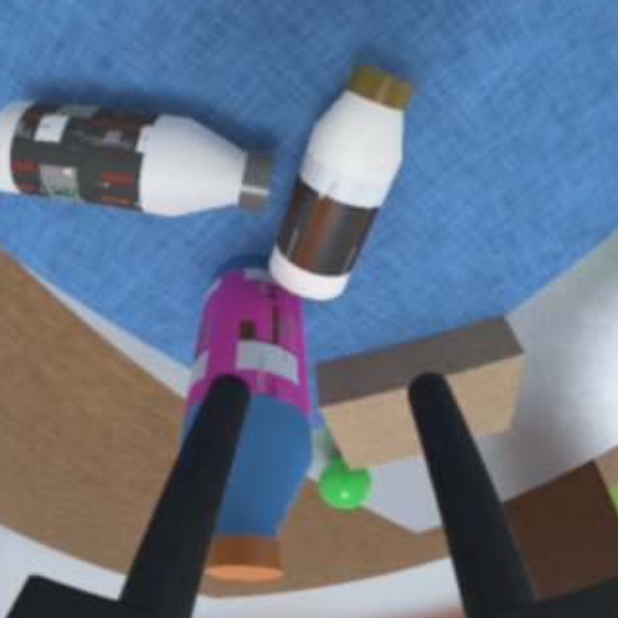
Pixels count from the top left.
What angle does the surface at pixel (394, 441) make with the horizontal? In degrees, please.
About 0 deg.
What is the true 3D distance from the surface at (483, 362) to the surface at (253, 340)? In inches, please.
About 6.7 inches.
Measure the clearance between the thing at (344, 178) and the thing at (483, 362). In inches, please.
About 3.5 inches.
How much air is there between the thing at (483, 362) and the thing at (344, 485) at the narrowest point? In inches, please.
About 1.3 inches.
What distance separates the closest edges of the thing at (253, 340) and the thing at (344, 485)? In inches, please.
About 7.6 inches.
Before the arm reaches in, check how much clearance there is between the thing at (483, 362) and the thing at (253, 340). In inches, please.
About 2.0 inches.
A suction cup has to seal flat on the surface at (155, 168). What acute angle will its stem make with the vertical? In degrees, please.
About 18 deg.
